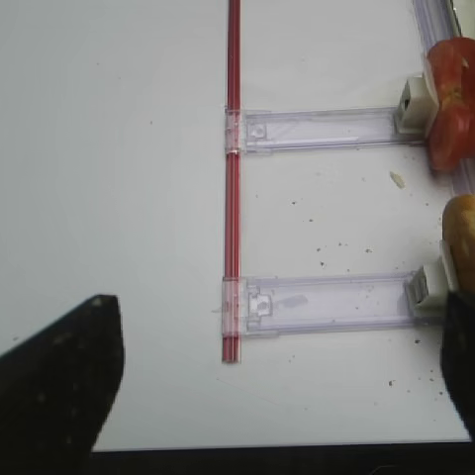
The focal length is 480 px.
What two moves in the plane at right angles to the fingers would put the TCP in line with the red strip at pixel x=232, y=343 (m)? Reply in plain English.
The lateral and vertical move bringing the gripper in line with the red strip at pixel x=232, y=343 is 0.030 m to the left and 0.120 m down.

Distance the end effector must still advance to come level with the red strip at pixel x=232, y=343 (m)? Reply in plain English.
The fingertips would come level with the red strip at pixel x=232, y=343 after a forward move of 0.157 m.

